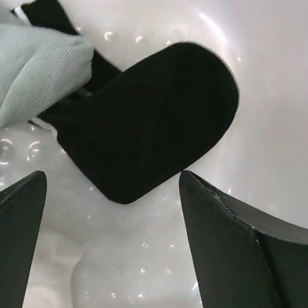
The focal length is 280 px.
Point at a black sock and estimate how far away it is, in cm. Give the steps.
Position in the image: (155, 118)
Edges: (76, 164), (226, 67)
Apparent size = sqrt((226 - 76)^2 + (164 - 67)^2) = 179 px
Real size ≈ 9.3 cm
Distance = focal length * real size / apparent size = 280 * 9.3 / 179 = 14.5 cm
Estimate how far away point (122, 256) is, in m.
0.168
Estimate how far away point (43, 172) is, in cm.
14.4
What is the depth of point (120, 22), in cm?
15.3
